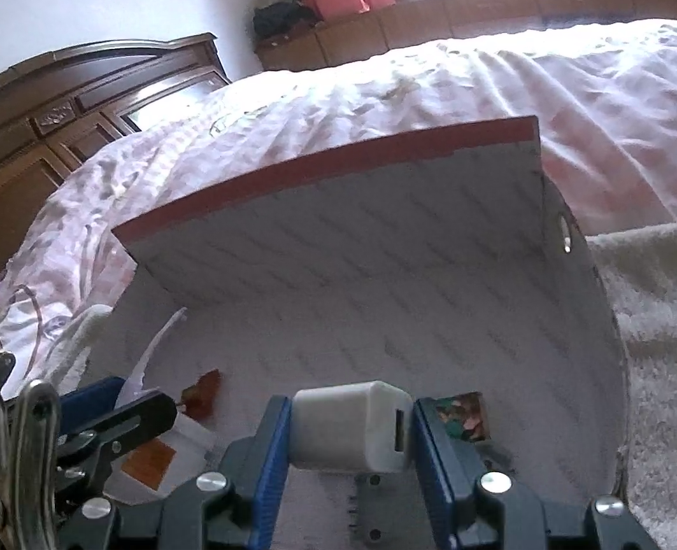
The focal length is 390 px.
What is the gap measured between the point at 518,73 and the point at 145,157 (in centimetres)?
70.6

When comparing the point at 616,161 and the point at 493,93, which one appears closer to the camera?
the point at 616,161

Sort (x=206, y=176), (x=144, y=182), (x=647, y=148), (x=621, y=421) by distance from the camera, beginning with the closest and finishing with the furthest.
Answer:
(x=621, y=421), (x=647, y=148), (x=206, y=176), (x=144, y=182)

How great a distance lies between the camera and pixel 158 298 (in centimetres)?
28.1

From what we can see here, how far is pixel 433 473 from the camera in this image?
0.268 feet

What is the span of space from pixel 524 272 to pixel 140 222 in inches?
9.56

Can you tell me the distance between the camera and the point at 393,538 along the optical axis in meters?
0.12

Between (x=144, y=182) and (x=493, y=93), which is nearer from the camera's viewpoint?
(x=493, y=93)

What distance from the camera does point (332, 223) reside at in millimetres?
217

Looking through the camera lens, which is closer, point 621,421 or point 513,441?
point 621,421

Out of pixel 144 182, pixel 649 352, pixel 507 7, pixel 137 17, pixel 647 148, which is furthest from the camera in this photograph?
pixel 507 7

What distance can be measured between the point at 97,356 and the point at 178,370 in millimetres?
59

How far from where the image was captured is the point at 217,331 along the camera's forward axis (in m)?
0.26

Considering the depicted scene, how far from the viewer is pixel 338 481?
15.6 cm

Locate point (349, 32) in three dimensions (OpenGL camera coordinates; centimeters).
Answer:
(5.4, 141.5, -195.4)

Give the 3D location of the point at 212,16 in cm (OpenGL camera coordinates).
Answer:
(-70.1, 145.6, -174.2)

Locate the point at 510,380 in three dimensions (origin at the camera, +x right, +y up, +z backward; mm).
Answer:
(78, -47, -159)

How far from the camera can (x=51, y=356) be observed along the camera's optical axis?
353mm

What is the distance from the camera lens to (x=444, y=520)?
6.7cm

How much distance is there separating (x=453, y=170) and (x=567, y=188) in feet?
0.41

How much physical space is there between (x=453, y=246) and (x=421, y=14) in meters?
2.16

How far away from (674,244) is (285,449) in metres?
0.23

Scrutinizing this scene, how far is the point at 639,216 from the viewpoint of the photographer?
7.58 inches
